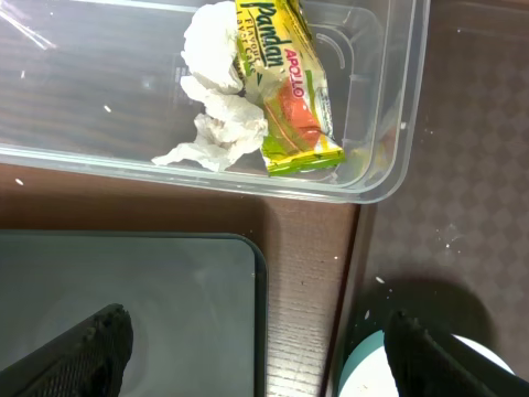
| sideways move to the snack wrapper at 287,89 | 0.8 in to the right |
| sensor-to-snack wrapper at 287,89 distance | 9.7 in |
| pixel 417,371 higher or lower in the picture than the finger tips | lower |
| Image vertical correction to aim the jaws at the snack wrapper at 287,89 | up |
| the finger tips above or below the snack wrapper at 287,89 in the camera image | below |
